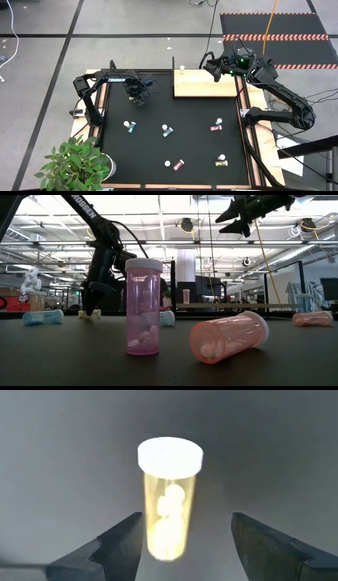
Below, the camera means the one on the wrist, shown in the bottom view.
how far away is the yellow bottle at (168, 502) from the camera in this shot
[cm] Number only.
9.5
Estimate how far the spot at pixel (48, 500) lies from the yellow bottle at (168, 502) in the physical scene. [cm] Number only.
8.5
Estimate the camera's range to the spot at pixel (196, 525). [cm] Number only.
12.5
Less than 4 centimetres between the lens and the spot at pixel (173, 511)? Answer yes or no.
no
